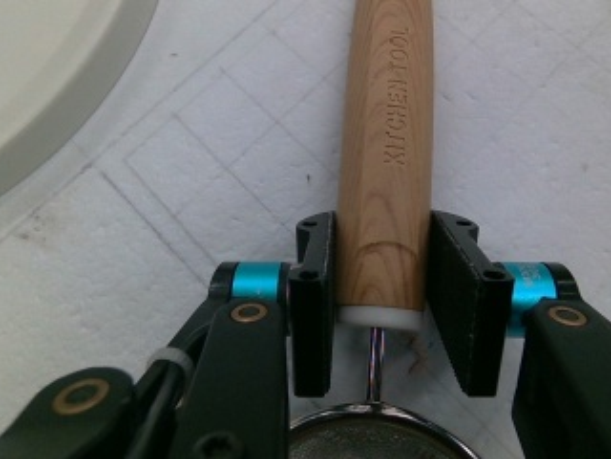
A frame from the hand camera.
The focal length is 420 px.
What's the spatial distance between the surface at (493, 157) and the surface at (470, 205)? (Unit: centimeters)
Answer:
I get 1.6 centimetres.
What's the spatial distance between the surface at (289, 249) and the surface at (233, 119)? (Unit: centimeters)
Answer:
I get 4.2 centimetres.
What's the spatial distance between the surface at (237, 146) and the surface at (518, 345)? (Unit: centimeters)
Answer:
I get 9.0 centimetres.
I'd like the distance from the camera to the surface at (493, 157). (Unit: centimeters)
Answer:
Approximately 11.1 centimetres.
